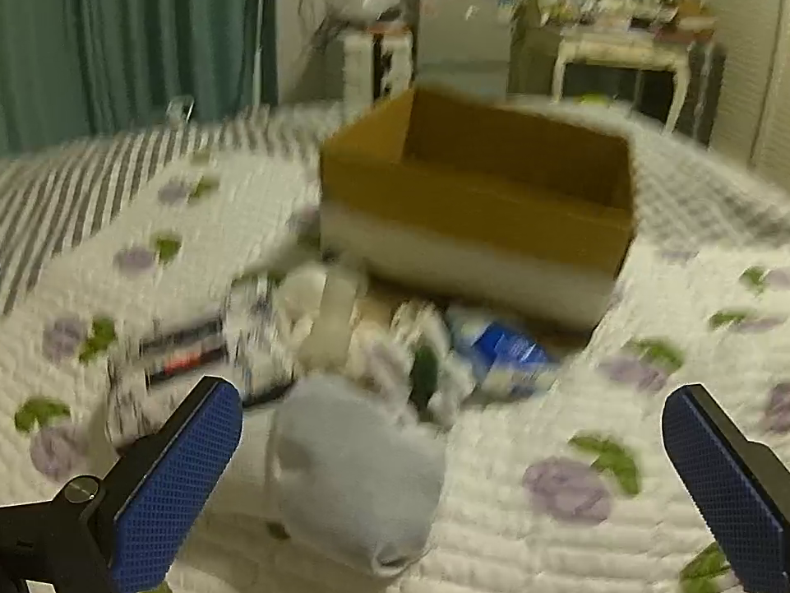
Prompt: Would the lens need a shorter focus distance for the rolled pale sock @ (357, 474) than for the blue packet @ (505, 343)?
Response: yes

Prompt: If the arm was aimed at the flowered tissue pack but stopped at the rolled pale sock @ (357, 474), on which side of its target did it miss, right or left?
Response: right

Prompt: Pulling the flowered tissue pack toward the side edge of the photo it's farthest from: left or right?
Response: right

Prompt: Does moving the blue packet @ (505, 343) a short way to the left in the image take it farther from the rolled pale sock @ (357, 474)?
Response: no

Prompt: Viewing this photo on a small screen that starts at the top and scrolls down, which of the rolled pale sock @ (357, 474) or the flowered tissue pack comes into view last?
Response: the rolled pale sock

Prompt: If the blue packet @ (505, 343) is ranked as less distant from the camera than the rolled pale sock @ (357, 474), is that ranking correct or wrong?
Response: wrong

